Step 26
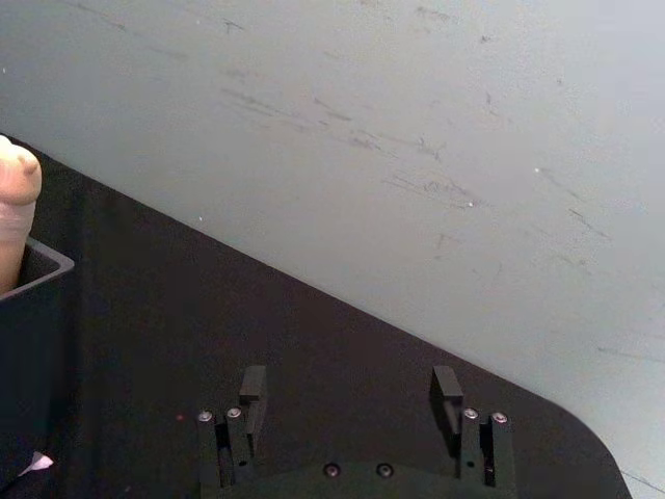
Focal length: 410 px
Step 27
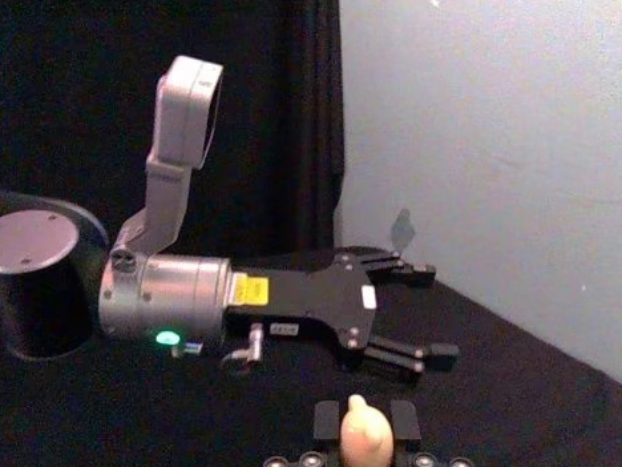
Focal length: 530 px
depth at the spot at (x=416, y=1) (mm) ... 724
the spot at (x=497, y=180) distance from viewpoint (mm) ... 620
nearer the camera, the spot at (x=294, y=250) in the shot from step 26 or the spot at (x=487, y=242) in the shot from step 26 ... spot at (x=487, y=242) in the shot from step 26
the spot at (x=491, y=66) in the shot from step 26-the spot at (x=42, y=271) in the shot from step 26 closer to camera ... spot at (x=42, y=271) in the shot from step 26
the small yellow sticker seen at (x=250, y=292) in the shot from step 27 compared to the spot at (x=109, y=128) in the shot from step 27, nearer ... small yellow sticker seen at (x=250, y=292) in the shot from step 27
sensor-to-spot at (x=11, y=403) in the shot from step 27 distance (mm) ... 449
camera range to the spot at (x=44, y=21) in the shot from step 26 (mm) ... 446
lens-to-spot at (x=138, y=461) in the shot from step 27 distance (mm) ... 385
